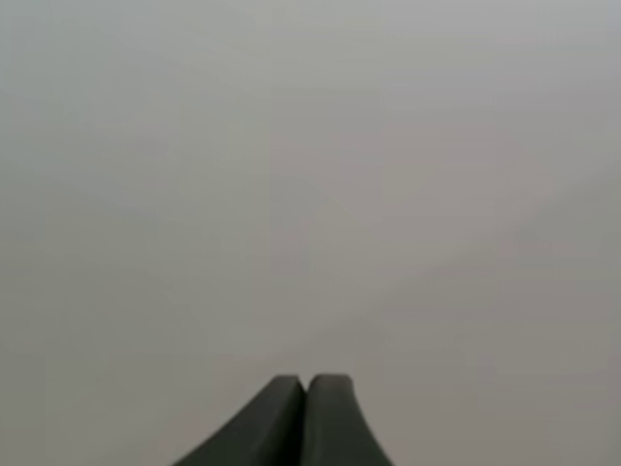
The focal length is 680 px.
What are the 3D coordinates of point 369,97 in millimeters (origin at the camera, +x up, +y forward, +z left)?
(84, 418, -37)

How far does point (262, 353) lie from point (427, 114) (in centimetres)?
18.9

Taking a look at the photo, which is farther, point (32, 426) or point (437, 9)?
point (32, 426)

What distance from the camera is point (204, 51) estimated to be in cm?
41.1

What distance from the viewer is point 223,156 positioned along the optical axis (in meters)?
0.42

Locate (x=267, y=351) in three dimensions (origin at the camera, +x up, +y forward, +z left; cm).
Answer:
(-7.8, 45.7, 2.7)

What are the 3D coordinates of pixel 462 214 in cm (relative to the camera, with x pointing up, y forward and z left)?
(1.2, 43.7, -9.9)

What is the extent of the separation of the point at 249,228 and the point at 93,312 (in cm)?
11.3

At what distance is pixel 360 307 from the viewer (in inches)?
17.76

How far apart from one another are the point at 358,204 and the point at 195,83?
12.4cm

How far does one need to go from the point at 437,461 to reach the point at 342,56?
0.29 metres

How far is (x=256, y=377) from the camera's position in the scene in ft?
1.51

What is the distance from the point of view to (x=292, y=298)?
0.45 metres

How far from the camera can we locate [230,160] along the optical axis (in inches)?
16.76

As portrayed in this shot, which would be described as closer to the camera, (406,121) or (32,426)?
(406,121)

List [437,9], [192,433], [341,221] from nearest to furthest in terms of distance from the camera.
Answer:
[437,9], [341,221], [192,433]

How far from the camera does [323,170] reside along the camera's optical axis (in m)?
0.43

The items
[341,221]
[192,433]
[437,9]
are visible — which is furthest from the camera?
[192,433]

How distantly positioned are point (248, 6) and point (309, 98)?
0.07 meters

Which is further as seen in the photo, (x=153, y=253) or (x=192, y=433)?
(x=192, y=433)

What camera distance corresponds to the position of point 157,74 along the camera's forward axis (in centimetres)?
41.3

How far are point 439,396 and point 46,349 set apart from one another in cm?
26.0

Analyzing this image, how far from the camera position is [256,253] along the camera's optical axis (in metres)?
0.44
